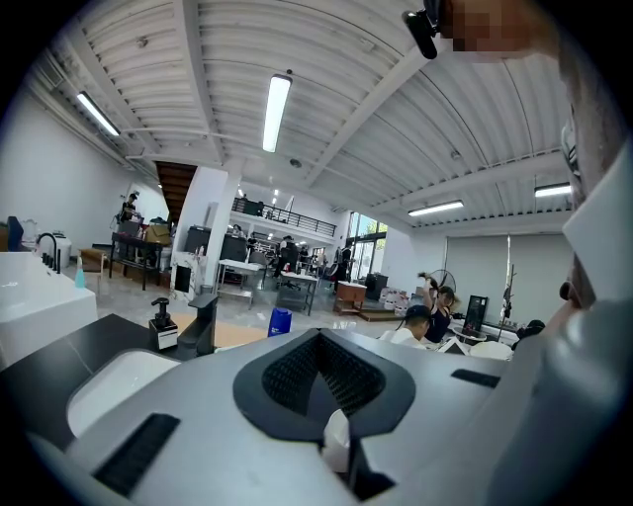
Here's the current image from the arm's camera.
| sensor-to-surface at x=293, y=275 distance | 9.7 ft |
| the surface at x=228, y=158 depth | 8.3 ft |
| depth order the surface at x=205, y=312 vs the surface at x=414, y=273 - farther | the surface at x=414, y=273 |
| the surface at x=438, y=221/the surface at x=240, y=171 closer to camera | the surface at x=240, y=171 |
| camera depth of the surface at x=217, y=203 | 11.6 ft |
